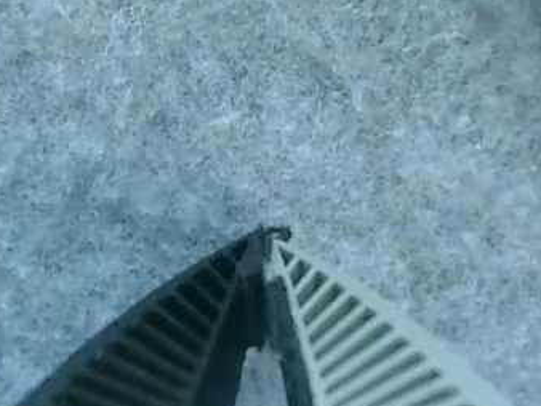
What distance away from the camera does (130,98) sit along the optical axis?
0.136 meters

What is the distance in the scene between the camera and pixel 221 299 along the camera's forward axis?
11.4cm

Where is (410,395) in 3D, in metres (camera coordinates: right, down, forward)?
(0.017, 0.023, 0.088)

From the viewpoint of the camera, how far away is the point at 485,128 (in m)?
0.129

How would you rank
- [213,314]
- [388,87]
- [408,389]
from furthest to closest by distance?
[388,87] → [213,314] → [408,389]

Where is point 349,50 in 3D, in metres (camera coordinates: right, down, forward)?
(0.015, -0.028, 0.132)

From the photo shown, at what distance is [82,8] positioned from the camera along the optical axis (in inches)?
5.42

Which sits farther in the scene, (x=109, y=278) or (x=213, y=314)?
(x=109, y=278)

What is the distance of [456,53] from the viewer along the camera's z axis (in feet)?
0.427

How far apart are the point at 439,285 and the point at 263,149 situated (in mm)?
40

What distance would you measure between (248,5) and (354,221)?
0.045 m

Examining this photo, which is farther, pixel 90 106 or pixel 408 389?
pixel 90 106

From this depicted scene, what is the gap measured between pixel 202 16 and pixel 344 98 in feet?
0.103

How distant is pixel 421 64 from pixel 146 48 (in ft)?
0.170

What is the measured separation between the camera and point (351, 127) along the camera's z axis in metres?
0.132

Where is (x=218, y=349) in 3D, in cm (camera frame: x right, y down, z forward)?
(-0.7, 2.1, 10.5)

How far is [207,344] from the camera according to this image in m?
0.103

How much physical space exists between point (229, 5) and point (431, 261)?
60 millimetres

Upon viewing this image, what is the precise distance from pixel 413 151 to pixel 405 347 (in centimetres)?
4.6

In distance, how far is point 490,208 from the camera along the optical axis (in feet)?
0.423

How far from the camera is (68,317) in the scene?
0.444ft

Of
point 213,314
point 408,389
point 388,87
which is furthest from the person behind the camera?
point 388,87

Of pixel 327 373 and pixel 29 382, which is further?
pixel 29 382
